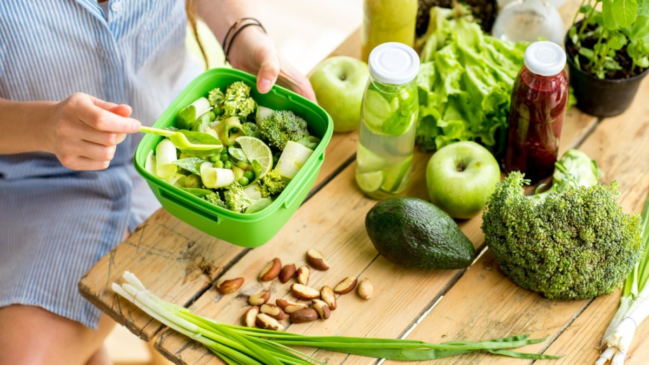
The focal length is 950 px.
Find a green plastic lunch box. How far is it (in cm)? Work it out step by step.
Pixel: (221, 216)
Edges: (178, 218), (311, 101)
Size in pixels = √((311 − 178)² + (218 − 101)²) = 177 px
True size ≈ 17.3 cm
Depth = focal length × true size / size in pixels = 950 × 17.3 / 177 = 92.9 cm
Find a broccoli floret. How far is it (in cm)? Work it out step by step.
Pixel: (562, 238)
Edges: (483, 221), (640, 254)
Size in pixels = √((640 − 483)² + (254 − 221)²) = 160 px
True size ≈ 15.5 cm
Depth = focal length × true size / size in pixels = 950 × 15.5 / 160 = 92.0 cm
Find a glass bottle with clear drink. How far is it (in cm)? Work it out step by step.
Pixel: (388, 121)
Edges: (380, 198), (396, 42)
Size in pixels = √((396 − 380)² + (198 − 42)²) = 157 px
True size ≈ 15.8 cm
Depth = focal length × true size / size in pixels = 950 × 15.8 / 157 = 95.6 cm
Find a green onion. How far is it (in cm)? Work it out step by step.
Pixel: (281, 343)
Edges: (112, 287), (557, 356)
Size in pixels = √((557 − 112)² + (356 − 287)²) = 450 px
True size ≈ 43.1 cm
Depth = focal length × true size / size in pixels = 950 × 43.1 / 450 = 91.0 cm
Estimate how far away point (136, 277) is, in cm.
96.3
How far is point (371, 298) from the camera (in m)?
0.955
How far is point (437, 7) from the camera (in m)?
1.151
